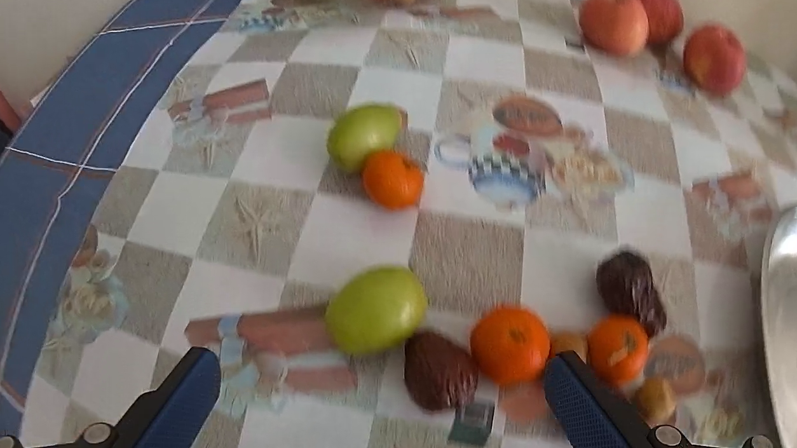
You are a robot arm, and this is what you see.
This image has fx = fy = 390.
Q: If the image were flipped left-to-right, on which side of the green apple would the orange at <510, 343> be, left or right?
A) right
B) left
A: B)
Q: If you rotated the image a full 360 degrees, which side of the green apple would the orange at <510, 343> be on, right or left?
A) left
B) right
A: B)
